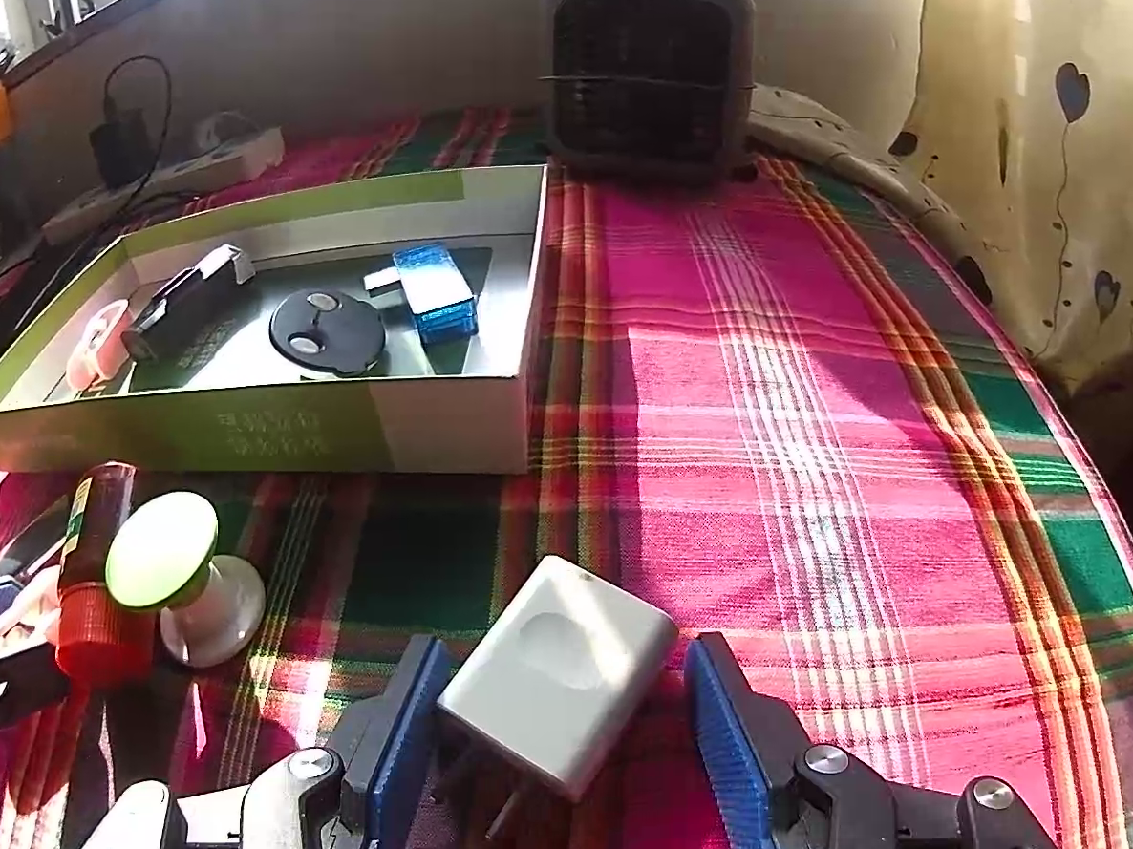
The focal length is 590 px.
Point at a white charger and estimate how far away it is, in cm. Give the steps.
Position in the image: (552, 685)
Edges: (490, 629), (630, 715)
Size in the image = √((630 - 490)² + (715 - 629)²) = 164 px
Actual size ≈ 3.1 cm
Distance from the camera = focal length · actual size / size in the image = 590 · 3.1 / 164 = 11.2 cm
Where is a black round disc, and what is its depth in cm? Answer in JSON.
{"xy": [329, 331], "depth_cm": 17.9}
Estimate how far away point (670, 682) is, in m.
0.123
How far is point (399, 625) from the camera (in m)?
0.133
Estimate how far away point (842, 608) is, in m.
0.132
